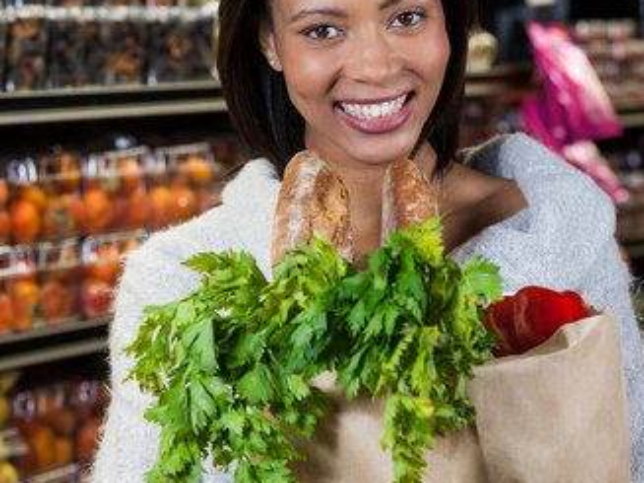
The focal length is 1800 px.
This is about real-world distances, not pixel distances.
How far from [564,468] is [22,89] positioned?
262 centimetres

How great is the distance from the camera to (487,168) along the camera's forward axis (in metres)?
2.23

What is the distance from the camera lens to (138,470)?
1.86 m

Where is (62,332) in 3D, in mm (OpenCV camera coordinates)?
(-594, 208, 4105)

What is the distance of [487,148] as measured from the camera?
2245mm

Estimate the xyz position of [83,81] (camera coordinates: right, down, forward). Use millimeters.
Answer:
(-546, -366, 4108)

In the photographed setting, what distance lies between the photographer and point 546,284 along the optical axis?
201cm

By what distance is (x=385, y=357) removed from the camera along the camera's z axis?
4.65ft

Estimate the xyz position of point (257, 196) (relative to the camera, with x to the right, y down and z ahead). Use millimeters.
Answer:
(-74, -52, 2069)

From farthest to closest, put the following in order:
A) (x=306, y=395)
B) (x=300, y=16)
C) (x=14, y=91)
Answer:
1. (x=14, y=91)
2. (x=300, y=16)
3. (x=306, y=395)

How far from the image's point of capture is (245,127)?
6.99 ft

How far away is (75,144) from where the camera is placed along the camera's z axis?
4.36 m

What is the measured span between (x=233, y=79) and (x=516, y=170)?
1.18 ft

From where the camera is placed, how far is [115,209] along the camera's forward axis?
14.1 feet

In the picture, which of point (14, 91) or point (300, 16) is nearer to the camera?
point (300, 16)

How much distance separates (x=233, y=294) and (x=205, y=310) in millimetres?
27

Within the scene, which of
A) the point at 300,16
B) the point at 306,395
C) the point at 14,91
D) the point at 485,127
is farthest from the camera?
the point at 485,127

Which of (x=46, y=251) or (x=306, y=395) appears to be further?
(x=46, y=251)

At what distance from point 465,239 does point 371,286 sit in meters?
0.69

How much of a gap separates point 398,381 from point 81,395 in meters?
3.05

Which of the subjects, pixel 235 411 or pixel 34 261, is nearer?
pixel 235 411

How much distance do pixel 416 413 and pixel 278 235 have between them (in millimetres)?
269

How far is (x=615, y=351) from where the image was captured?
1.55 metres
